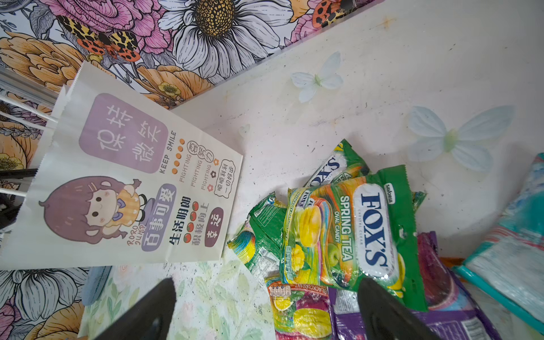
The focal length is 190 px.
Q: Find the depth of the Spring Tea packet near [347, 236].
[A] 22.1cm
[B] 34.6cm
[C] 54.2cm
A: [A] 22.1cm
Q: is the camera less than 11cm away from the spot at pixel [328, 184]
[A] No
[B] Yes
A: [A] No
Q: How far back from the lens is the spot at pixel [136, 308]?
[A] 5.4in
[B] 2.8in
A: [B] 2.8in
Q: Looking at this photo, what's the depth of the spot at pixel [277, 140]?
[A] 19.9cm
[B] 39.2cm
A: [B] 39.2cm
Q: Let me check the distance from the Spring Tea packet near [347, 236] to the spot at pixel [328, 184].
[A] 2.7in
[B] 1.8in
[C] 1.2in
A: [A] 2.7in
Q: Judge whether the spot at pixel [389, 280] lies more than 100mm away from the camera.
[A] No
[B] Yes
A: [B] Yes
